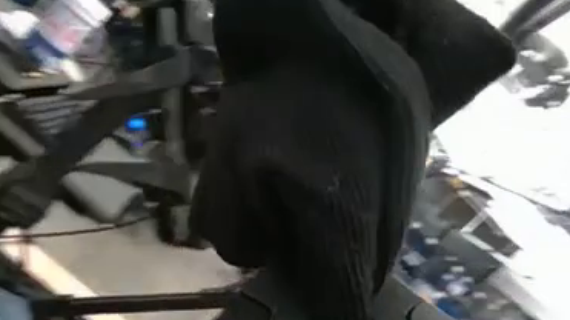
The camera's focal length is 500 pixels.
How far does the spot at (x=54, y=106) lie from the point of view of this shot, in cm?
119.5 cm

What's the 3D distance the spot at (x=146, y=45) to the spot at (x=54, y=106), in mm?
950 mm

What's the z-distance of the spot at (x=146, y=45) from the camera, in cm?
36.6 cm

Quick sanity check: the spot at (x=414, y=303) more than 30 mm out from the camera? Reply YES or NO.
YES

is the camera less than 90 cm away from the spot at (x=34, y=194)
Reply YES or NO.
YES

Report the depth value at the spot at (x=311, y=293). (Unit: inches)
3.0 in

